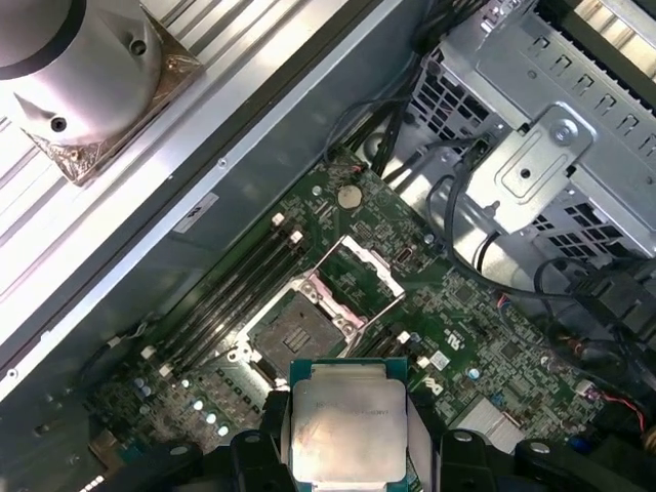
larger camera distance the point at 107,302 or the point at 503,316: The point at 503,316.
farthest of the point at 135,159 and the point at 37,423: The point at 135,159.
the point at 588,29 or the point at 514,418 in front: The point at 588,29.
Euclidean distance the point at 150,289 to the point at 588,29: 13.3 inches.
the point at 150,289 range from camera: 10.7 inches.
